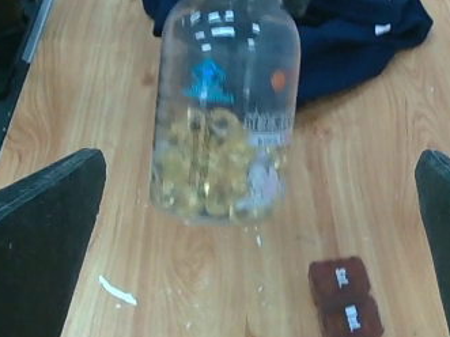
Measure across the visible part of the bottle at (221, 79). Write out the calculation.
Physical size ≈ 4.8 cm
Edges: (160, 75), (297, 86)
Size in the image = √((297 − 160)² + (86 − 75)²) = 137 px
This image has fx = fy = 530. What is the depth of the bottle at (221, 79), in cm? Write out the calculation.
Distance from the camera = focal length × physical size ÷ size in the image = 530 × 4.8 ÷ 137 = 18.6 cm
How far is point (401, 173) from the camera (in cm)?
45.8
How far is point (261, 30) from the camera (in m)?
0.174
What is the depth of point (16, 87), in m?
0.490
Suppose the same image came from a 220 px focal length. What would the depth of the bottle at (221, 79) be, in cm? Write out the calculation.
Distance from the camera = focal length × physical size ÷ size in the image = 220 × 4.8 ÷ 137 = 7.7 cm
